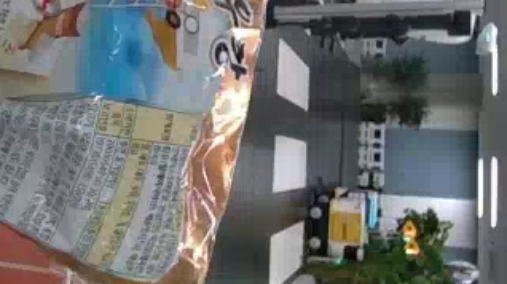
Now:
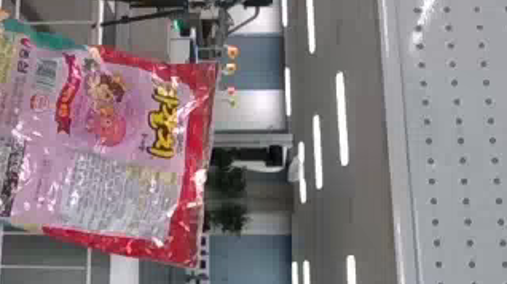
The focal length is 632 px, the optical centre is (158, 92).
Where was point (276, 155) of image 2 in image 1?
[462, 23]
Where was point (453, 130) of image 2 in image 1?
out of view
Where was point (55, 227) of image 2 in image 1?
out of view
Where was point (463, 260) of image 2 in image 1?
out of view
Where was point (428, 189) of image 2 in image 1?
out of view
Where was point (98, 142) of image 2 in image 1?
out of view
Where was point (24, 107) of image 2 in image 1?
out of view
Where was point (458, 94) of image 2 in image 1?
out of view
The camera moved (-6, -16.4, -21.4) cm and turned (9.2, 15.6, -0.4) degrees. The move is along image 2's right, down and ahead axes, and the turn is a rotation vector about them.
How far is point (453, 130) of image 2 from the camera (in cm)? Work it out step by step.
Same point in image 1: out of view, so can't triangulate
Estimated depth ≈ 49.0 cm
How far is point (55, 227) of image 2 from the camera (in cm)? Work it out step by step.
Same point in image 1: out of view, so can't triangulate
Estimated depth ≈ 45.6 cm
